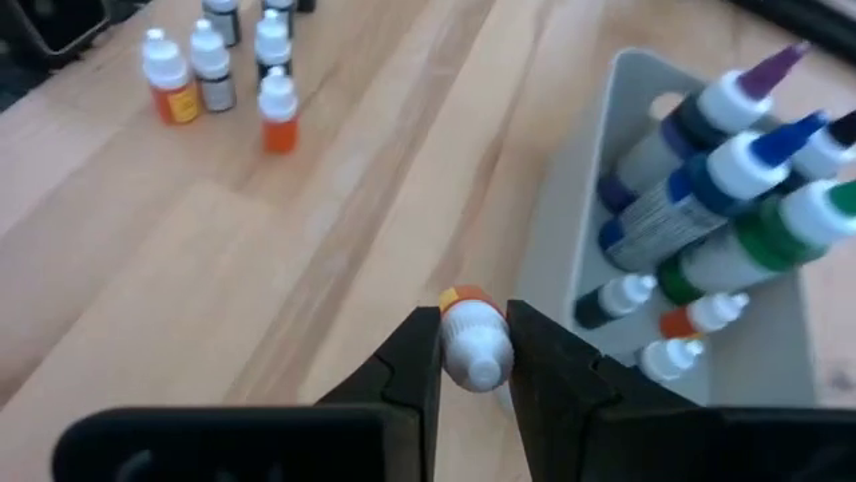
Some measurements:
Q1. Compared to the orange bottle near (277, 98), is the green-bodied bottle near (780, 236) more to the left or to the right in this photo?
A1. Right

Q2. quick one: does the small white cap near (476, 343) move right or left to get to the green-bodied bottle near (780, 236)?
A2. Right

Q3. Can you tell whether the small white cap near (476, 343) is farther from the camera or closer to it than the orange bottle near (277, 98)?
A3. Closer

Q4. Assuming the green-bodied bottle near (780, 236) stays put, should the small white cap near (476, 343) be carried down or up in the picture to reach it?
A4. Up

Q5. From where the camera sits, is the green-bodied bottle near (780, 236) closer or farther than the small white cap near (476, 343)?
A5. Farther

